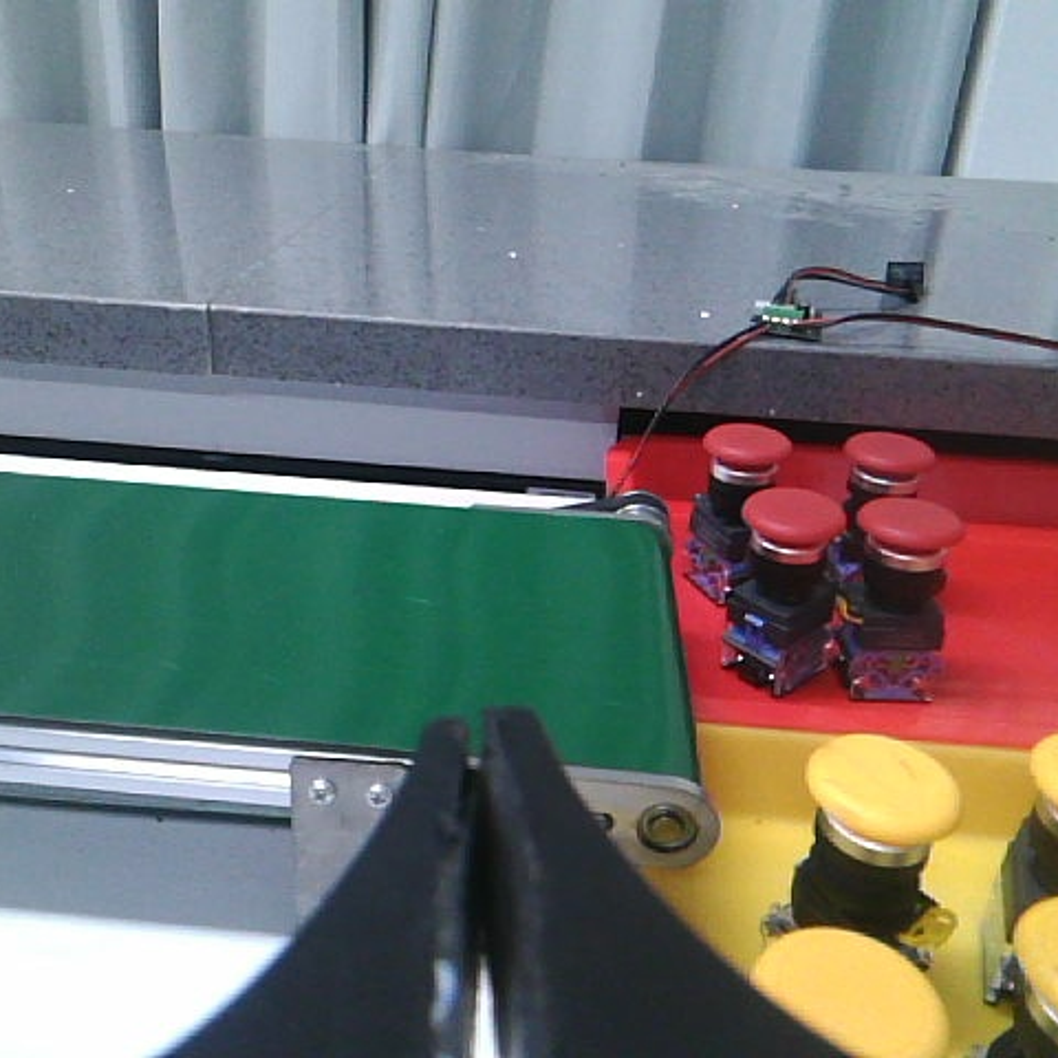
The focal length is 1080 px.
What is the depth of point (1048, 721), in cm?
42.5
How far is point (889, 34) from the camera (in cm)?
107.7
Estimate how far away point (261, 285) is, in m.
0.605
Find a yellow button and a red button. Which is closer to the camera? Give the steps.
Yellow button: pixel (869, 781), depth ≈ 27.7 cm
Red button: pixel (801, 519), depth ≈ 40.7 cm
Compare the depths: 27.7 < 40.7
Closer to the camera: yellow button
